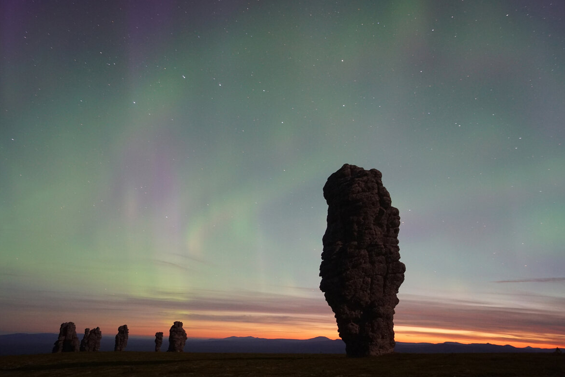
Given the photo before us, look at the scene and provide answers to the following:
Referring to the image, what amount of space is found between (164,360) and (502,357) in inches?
1721

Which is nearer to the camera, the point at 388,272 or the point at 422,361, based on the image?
the point at 422,361

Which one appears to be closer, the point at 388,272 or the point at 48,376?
the point at 48,376

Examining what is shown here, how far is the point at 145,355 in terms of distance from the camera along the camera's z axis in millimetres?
67653

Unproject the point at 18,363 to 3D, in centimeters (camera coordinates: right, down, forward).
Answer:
(-3888, 2579, 5472)

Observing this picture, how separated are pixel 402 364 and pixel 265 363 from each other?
15293 millimetres

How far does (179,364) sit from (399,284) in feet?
100

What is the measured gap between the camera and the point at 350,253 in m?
50.7

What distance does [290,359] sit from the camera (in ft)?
155

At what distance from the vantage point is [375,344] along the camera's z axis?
47023mm

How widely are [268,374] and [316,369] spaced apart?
16.3ft

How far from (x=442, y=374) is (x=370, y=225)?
25.3 meters

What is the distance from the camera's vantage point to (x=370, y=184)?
54.1 meters

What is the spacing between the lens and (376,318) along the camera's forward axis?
48.0 metres

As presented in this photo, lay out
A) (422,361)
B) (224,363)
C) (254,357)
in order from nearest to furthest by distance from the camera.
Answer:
(422,361) → (224,363) → (254,357)

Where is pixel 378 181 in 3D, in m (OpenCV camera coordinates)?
(14.27, -0.99, 55.40)

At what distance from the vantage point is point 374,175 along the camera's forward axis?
55940 millimetres

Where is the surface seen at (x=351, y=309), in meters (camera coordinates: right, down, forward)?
(9.08, 16.03, 49.01)

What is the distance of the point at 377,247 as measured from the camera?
5141 cm

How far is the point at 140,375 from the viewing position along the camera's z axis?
118 feet

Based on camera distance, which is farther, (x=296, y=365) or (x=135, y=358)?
(x=135, y=358)

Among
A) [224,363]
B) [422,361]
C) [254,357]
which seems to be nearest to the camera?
[422,361]

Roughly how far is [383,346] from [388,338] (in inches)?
53.1
